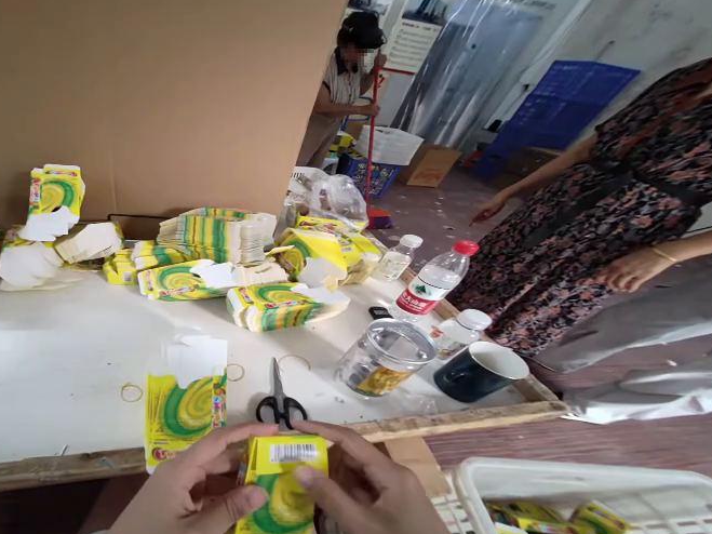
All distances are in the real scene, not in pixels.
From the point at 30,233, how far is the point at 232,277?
0.34 metres

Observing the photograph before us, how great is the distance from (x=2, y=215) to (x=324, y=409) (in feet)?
2.37

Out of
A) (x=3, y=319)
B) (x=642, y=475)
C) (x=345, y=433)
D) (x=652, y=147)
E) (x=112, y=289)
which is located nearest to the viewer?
(x=345, y=433)

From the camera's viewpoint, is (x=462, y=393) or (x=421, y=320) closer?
(x=462, y=393)

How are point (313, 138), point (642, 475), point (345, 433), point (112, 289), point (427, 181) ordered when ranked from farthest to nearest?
point (427, 181)
point (313, 138)
point (642, 475)
point (112, 289)
point (345, 433)

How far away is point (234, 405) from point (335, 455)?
20.7 centimetres

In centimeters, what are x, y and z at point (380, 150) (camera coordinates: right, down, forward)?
(16.0, -133.8, 319.2)

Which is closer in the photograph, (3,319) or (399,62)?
(3,319)

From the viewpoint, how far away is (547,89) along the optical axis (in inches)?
187.23

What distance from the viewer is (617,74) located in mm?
4437

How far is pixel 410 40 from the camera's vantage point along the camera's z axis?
4311 mm

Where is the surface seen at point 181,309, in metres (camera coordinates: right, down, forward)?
(-0.296, 0.098, 0.522)

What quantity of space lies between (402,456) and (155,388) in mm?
340

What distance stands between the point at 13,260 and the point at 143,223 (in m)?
0.28

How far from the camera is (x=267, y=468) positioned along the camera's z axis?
0.23m

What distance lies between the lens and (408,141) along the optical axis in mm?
3312

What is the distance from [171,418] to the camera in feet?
0.96

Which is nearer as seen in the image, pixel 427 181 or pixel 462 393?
pixel 462 393

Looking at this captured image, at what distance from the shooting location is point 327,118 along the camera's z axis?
206.2cm

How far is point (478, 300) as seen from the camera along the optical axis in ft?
4.16

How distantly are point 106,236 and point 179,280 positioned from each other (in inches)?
7.09

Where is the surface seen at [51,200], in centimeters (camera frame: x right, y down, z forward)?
(-48.2, -14.8, 42.4)

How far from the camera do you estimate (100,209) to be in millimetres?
575
